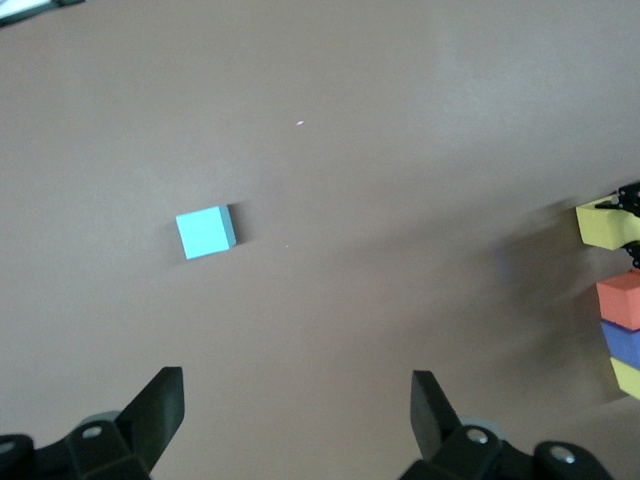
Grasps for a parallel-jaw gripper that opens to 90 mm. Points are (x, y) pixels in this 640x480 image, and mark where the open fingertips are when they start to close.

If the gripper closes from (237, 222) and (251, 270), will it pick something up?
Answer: No

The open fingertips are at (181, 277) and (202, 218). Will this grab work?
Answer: No

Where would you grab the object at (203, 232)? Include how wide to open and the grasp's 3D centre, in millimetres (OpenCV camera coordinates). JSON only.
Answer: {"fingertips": [[199, 260], [221, 200]], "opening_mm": 90, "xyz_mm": [-158, -19, 544]}

